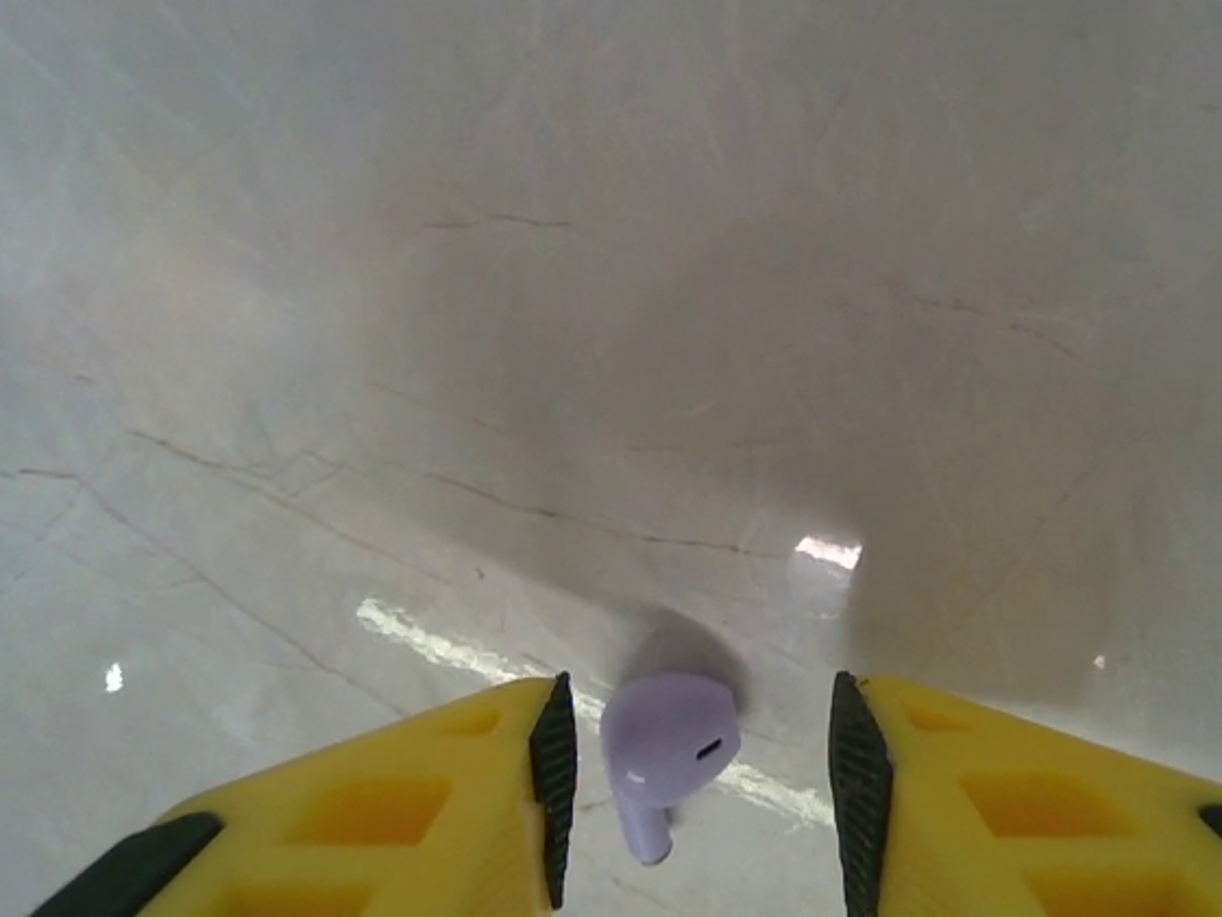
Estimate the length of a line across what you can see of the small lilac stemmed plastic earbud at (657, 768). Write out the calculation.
Actual size ≈ 1.5 cm
Endpoints: (611, 778), (735, 752)
Size in the image = sqrt((735 - 611)^2 + (778 - 752)^2) = 127 px
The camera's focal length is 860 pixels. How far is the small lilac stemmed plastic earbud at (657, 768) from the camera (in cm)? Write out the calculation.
Distance from the camera = focal length * actual size / size in the image = 860 * 1.5 / 127 = 10.2 cm
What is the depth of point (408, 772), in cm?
6.9
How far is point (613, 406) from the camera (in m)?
0.094
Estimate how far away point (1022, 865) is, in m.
0.056
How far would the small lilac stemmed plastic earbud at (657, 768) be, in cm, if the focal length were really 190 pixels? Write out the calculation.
Distance from the camera = focal length * actual size / size in the image = 190 * 1.5 / 127 = 2.2 cm
